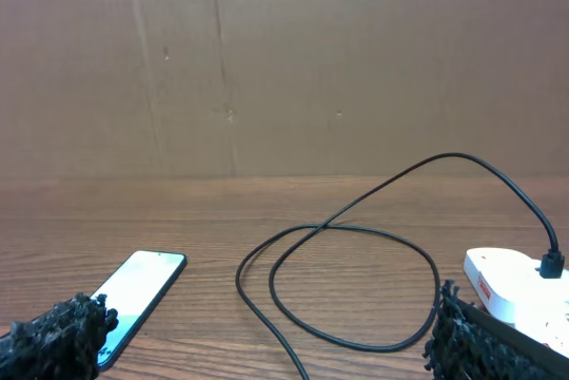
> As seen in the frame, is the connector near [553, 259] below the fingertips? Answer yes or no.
no
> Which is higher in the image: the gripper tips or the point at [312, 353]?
the gripper tips
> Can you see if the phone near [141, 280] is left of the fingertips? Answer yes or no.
yes
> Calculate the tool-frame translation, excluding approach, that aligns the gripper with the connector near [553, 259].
right: 8.7 inches, down: 3.6 inches
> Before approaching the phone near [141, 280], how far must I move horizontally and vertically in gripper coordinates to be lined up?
left: 5.9 inches, down: 7.3 inches
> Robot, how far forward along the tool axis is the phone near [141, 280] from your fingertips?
9.3 inches
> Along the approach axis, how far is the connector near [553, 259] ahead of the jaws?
6.0 inches
